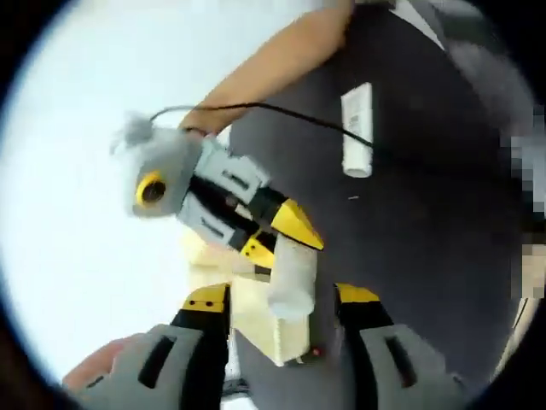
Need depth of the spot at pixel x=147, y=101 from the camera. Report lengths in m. ~0.477 meters
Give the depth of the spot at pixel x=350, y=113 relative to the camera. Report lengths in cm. ~17.6 centimeters
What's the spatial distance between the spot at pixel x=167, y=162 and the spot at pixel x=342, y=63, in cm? ~26.4 centimeters
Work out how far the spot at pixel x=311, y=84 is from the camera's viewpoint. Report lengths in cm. ~25.8 centimeters
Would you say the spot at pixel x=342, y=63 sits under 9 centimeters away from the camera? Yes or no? no
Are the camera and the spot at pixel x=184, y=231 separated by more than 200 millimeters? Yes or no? yes
